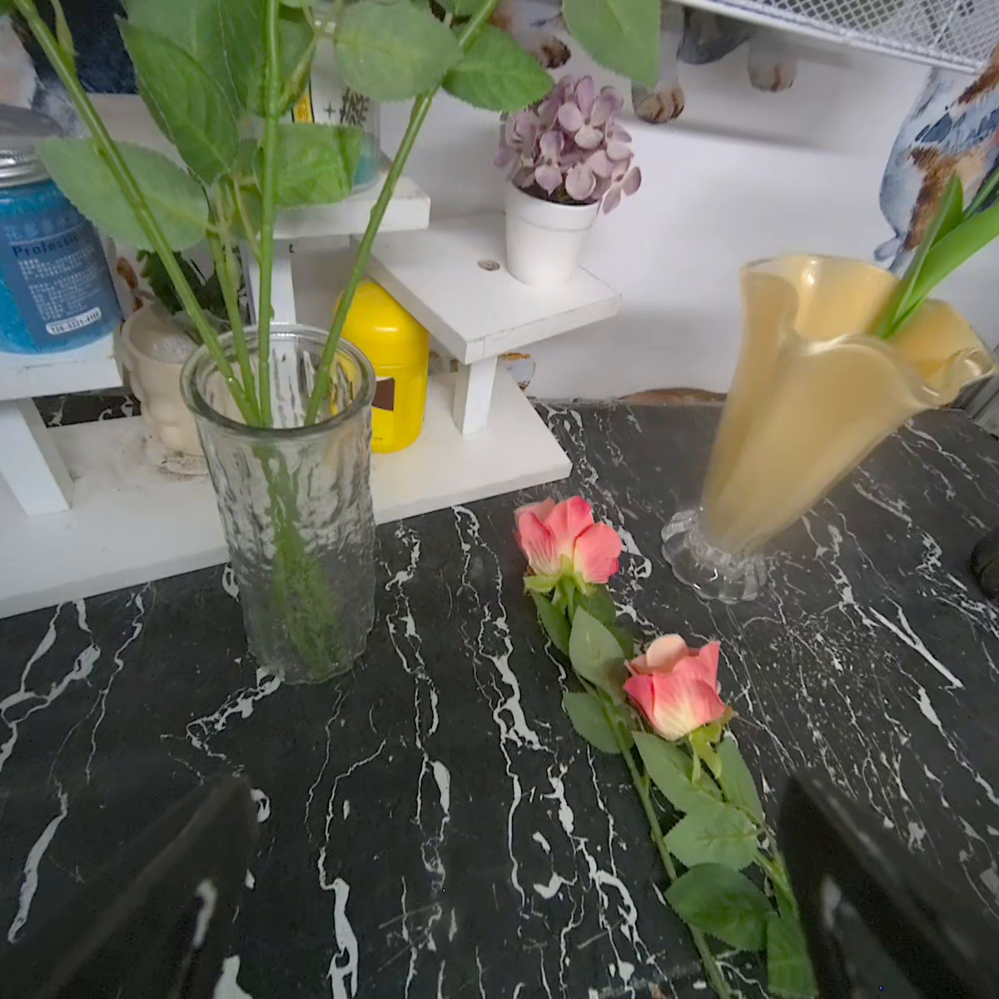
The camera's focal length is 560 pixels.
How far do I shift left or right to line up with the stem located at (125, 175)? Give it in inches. Left by 5.3 in
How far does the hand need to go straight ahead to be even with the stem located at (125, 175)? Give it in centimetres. Approximately 15.2 cm
